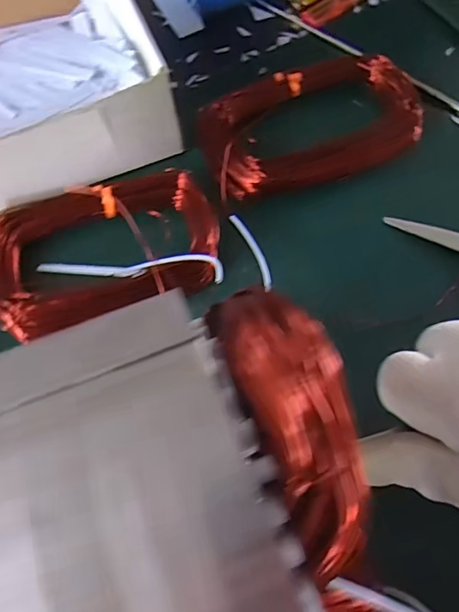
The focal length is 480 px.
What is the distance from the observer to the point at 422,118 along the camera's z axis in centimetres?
40.5

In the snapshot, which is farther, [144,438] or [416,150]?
[416,150]

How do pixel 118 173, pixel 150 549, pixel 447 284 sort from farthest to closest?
pixel 118 173
pixel 447 284
pixel 150 549

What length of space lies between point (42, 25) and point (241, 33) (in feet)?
0.62

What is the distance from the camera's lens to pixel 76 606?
10.4 centimetres

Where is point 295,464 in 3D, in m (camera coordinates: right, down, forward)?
(0.016, 0.039, 0.120)

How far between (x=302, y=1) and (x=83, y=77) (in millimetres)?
234

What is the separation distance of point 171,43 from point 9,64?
0.518 feet

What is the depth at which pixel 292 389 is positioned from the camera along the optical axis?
13.0 cm

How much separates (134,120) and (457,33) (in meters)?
0.32

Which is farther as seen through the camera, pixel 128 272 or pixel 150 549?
pixel 128 272

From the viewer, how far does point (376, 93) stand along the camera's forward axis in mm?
422

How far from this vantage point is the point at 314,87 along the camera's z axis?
1.439 ft

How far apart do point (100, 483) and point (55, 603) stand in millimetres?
25

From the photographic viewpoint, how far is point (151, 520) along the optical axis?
0.359ft

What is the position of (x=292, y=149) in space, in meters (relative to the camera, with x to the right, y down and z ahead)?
(0.057, -0.142, 0.440)

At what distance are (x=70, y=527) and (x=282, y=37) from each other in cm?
49.4

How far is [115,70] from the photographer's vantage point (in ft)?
1.34

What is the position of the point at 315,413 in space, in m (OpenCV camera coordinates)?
(0.023, 0.028, 0.127)

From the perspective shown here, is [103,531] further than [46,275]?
No

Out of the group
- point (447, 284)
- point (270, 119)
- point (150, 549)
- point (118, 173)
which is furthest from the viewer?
point (270, 119)

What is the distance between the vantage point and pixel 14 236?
0.37 meters

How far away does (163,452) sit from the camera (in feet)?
0.38
